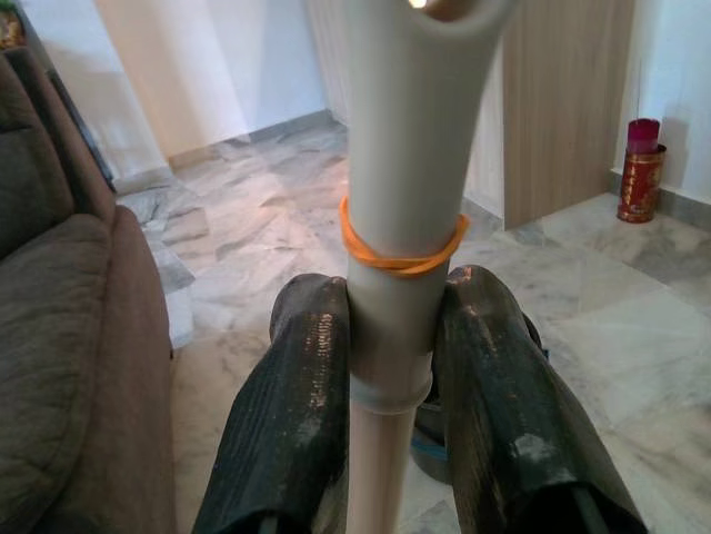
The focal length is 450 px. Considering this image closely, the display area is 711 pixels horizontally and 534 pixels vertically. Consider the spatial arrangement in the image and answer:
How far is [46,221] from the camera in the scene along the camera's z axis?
86.3 centimetres

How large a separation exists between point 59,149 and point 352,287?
1.07 meters

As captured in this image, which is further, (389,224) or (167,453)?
(167,453)

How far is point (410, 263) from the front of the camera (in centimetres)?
7.8

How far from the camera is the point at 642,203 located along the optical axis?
1400mm

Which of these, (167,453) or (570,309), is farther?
(570,309)

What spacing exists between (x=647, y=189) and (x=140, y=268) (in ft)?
4.71

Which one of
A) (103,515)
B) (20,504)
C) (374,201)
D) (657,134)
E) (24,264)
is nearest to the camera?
(374,201)

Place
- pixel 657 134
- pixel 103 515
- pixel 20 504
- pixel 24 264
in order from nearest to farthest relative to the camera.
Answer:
pixel 20 504 < pixel 103 515 < pixel 24 264 < pixel 657 134

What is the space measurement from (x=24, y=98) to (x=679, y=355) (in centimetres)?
145.1

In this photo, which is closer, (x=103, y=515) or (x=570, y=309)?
(x=103, y=515)

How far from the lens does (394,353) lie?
0.302 ft

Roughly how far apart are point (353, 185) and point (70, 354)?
63.0 centimetres

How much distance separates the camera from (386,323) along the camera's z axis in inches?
3.40

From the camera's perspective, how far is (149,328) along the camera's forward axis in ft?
3.09

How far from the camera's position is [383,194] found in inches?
2.82

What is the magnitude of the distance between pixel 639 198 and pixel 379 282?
1.58 m

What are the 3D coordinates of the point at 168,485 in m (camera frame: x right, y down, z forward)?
(-0.326, 0.381, 0.775)

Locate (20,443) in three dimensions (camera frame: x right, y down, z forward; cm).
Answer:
(-32.8, 17.5, 44.1)

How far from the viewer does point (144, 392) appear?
0.80m

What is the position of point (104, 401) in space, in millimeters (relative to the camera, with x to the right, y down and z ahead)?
(-337, 183, 602)

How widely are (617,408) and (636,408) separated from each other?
35 millimetres

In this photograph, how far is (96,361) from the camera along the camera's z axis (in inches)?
24.96
